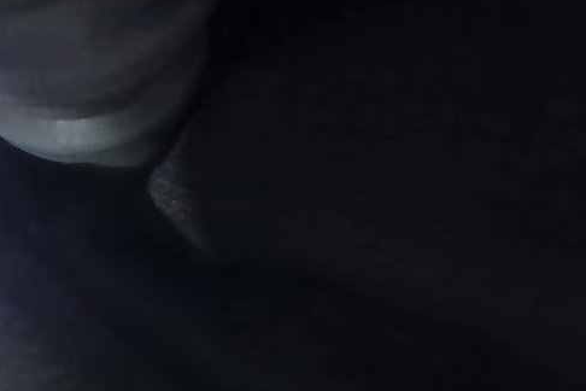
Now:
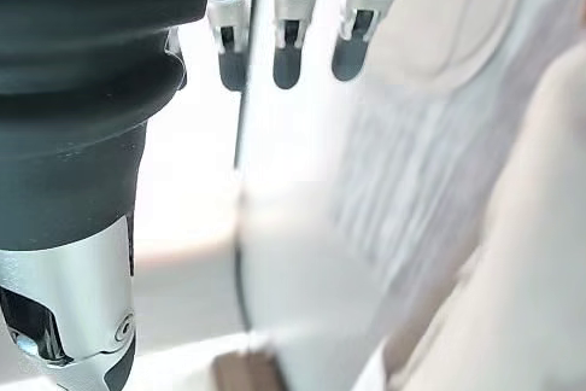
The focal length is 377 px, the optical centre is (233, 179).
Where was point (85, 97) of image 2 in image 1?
on the gripper
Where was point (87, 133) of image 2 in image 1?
on the gripper
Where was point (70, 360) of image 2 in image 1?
moved
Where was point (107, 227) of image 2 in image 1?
moved
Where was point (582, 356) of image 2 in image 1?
out of view
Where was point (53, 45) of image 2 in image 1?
on the gripper
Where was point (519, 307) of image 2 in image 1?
out of view
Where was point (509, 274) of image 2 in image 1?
out of view
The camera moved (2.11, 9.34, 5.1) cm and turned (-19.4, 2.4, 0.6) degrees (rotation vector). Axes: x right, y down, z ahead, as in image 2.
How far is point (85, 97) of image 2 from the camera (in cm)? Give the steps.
In image 1: it moves with the camera, so can't triangulate
Depth by eye ≈ 6.0 cm
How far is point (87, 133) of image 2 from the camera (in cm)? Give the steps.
In image 1: it moves with the camera, so can't triangulate
Depth by eye ≈ 6.1 cm
